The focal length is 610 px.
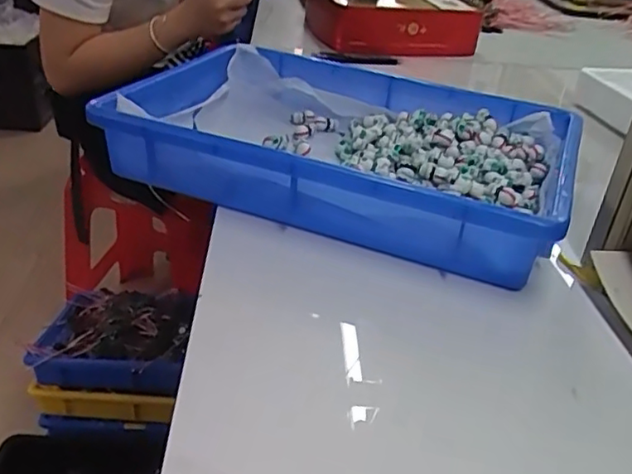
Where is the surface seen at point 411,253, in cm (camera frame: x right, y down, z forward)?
(6.8, 1.2, 43.4)

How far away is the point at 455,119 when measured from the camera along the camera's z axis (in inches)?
21.94

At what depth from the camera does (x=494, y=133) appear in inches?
21.71

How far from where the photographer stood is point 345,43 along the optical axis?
0.920 metres

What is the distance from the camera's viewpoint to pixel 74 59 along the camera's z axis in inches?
36.75

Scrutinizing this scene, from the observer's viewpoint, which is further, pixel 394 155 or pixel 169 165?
pixel 394 155

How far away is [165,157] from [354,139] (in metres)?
0.184

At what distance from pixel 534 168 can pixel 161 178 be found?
0.320 metres

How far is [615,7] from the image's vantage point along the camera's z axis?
43.95 inches

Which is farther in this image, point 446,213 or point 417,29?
point 417,29

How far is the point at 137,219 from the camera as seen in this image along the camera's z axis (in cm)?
145.3

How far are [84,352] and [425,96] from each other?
74.9cm

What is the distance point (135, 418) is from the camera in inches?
41.82

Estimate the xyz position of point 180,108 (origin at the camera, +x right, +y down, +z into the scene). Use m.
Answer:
(-0.130, -0.123, 0.586)

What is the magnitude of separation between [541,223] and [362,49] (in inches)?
23.90

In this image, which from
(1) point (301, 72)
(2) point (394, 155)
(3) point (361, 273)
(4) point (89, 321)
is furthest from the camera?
(4) point (89, 321)

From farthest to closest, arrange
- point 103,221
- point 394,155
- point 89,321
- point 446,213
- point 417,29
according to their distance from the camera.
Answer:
point 103,221 > point 89,321 > point 417,29 > point 394,155 > point 446,213

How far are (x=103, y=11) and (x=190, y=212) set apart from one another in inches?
13.02

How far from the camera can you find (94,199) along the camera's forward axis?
1197 millimetres

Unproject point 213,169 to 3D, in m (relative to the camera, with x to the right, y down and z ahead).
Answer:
(-0.078, -0.051, 0.462)

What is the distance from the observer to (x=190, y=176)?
47.6 cm

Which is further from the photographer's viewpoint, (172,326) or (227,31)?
(172,326)

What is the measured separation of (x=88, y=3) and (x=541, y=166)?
0.698 metres
